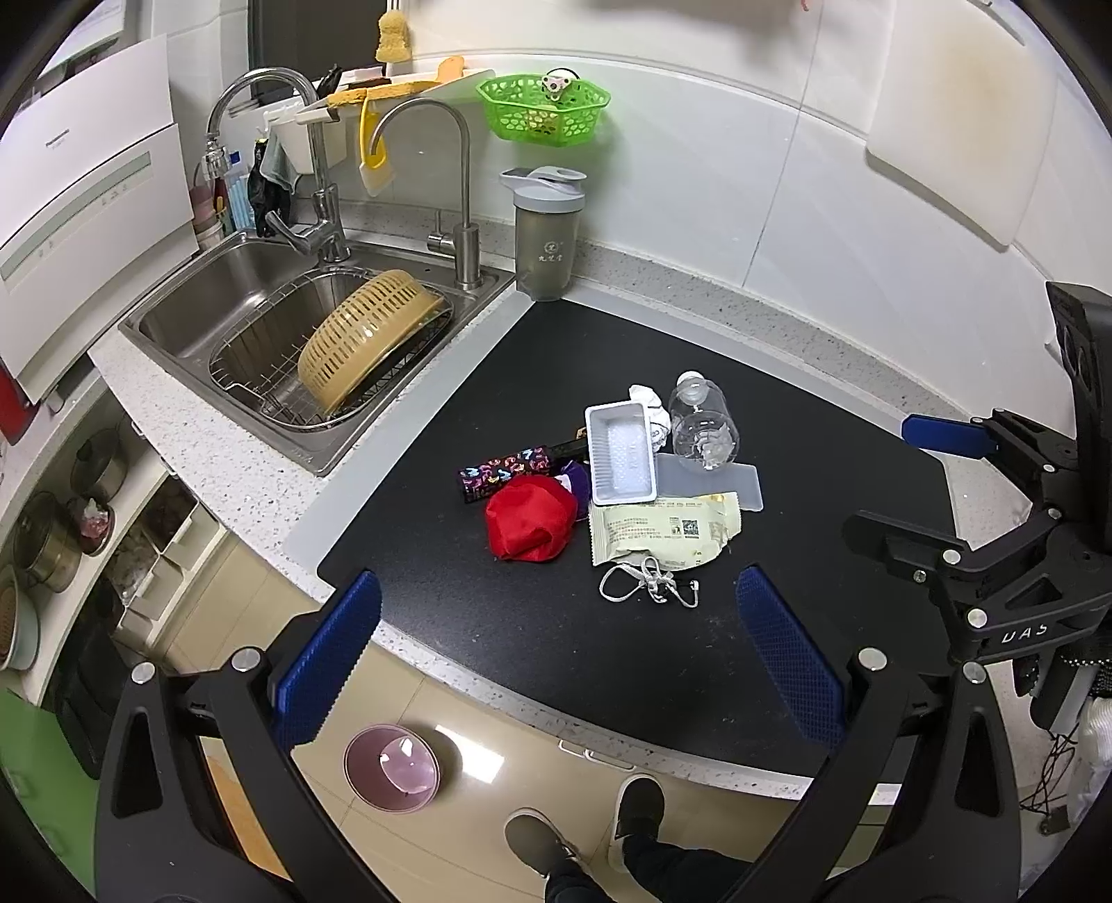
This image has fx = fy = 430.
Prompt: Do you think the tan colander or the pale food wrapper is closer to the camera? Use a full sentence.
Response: Depth-wise, of the tan colander and the pale food wrapper, the nearer is the pale food wrapper.

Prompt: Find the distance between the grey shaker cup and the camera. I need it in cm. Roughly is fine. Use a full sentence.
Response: From where the picture was taken, the grey shaker cup is about 48 cm away.

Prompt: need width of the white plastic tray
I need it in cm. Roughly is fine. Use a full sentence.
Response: The width of the white plastic tray is 5 cm.

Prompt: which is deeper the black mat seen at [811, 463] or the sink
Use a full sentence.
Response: Of the black mat and the sink, the more remote from the camera is the sink.

